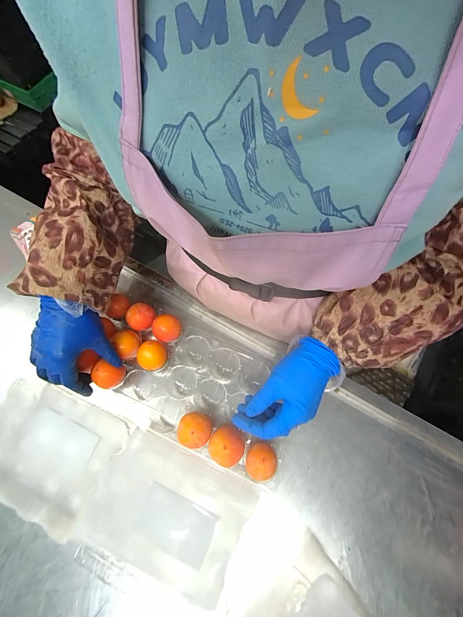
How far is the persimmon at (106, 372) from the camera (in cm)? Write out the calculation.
Endpoints: (91, 370), (124, 379)
Real span ≈ 4.6 cm
Span in the image = √((124 - 91)² + (379 - 370)²) = 34 px
Focal length ≈ 260 px
Depth = focal length · real span / span in the image = 260 · 4.6 / 34 = 35.2 cm
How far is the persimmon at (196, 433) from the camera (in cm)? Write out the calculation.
Endpoints: (194, 411), (194, 449)
Real span ≈ 4.9 cm
Span in the image = 449 - 411 = 38 px
Depth = focal length · real span / span in the image = 260 · 4.9 / 38 = 33.5 cm
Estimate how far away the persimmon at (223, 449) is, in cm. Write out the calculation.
Endpoints: (226, 425), (226, 468)
Real span ≈ 5.4 cm
Span in the image = 468 - 425 = 43 px
Depth = focal length · real span / span in the image = 260 · 5.4 / 43 = 32.7 cm
